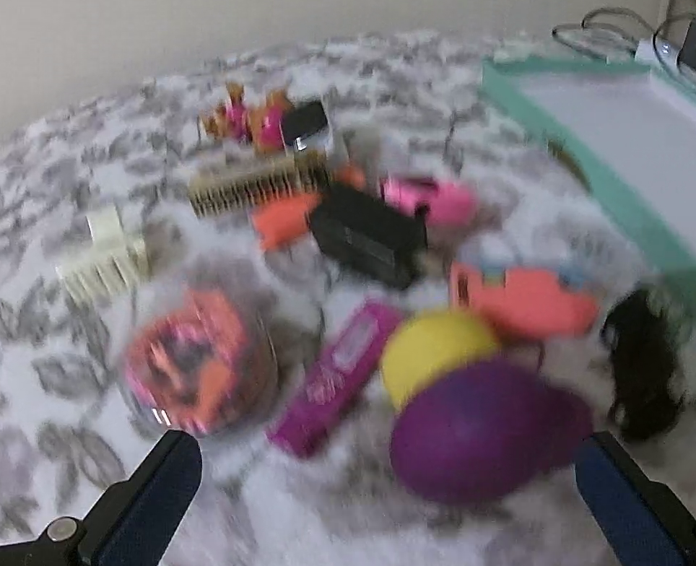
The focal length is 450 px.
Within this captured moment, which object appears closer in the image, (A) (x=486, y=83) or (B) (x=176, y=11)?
(A) (x=486, y=83)

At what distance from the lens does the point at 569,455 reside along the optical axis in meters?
0.135

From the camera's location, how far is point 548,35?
54.4cm

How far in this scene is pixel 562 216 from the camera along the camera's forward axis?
0.248 meters

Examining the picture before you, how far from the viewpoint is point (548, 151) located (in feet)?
0.954

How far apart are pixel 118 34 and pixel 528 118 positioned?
0.507m

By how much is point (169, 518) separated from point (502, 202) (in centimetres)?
24.5

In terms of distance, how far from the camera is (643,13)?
50.9 cm

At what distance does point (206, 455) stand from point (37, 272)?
0.658ft

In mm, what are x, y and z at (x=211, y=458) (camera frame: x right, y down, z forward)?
(-57, 70, 165)

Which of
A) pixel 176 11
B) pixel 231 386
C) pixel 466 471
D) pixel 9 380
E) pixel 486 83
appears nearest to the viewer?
pixel 466 471

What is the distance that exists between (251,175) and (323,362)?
111mm

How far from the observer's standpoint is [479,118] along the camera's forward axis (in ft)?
1.113

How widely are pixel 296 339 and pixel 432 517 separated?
9.9 centimetres

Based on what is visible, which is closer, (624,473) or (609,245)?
(624,473)

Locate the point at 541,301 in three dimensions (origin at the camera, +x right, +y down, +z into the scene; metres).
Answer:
(0.085, 0.008, 0.183)

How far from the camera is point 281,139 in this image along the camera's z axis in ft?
0.988

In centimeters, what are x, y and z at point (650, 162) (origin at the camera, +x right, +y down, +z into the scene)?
(24.0, -10.2, 28.8)

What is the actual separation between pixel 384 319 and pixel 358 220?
46 millimetres

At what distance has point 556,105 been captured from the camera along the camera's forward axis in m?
0.351

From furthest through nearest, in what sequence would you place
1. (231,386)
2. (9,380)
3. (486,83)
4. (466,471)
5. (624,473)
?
(486,83) → (9,380) → (231,386) → (466,471) → (624,473)

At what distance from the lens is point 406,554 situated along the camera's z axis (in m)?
0.134

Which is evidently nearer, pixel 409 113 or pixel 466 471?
pixel 466 471
